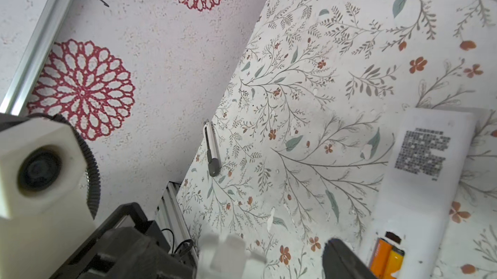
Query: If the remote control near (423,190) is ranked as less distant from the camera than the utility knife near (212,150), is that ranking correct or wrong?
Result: correct
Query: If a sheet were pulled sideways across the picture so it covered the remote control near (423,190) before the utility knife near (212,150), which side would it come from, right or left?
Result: right
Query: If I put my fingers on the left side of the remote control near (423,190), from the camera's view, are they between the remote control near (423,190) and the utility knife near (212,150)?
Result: yes
